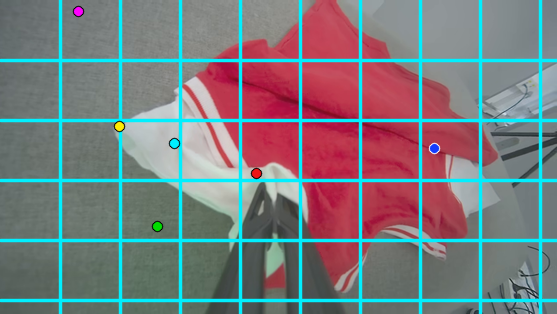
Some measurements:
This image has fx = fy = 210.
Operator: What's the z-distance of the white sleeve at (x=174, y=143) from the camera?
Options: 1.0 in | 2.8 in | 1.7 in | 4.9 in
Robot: 4.9 in
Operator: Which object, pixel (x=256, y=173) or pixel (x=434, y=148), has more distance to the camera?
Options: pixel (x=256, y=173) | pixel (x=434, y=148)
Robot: pixel (x=434, y=148)
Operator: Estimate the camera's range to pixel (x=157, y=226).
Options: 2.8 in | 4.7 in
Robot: 4.7 in
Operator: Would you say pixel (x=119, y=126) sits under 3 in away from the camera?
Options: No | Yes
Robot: No
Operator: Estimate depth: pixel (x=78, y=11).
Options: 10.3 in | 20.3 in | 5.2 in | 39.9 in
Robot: 5.2 in
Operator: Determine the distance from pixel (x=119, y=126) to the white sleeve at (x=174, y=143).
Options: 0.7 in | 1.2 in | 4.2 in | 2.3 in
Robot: 1.2 in
